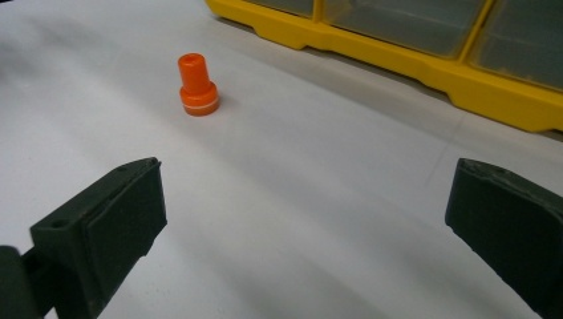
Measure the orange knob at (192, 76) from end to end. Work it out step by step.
Real size ≈ 4.1 cm
Endpoints: (185, 54), (205, 115)
Size in the image = √((205 - 185)² + (115 - 54)²) = 64 px
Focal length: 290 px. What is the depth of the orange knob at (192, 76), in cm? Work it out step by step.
Depth = focal length · real size / size in the image = 290 · 4.1 / 64 = 18.6 cm
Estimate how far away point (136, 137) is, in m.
0.19
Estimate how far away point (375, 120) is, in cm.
20.0
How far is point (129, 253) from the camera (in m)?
0.07
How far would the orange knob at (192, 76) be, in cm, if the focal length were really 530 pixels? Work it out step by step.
Depth = focal length · real size / size in the image = 530 · 4.1 / 64 = 34.0 cm
